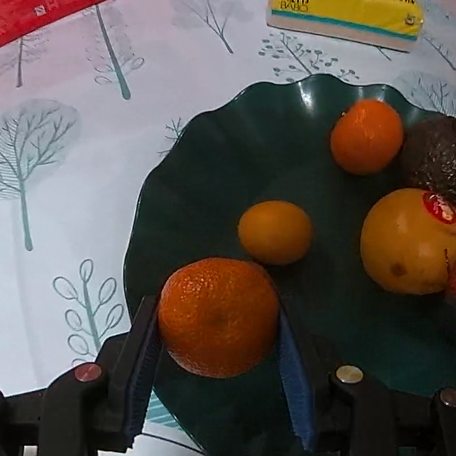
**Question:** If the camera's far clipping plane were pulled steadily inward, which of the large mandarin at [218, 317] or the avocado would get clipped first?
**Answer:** the avocado

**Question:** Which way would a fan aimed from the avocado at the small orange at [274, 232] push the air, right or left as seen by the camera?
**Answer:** left

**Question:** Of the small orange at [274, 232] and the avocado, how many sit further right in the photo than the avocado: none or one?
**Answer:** none

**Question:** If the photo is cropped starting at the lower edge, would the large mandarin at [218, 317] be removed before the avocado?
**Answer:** yes

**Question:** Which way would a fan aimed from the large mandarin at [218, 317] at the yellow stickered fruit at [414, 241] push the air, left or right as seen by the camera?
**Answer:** right

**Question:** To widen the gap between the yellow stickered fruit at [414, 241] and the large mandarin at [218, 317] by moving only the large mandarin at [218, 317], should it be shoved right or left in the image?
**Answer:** left

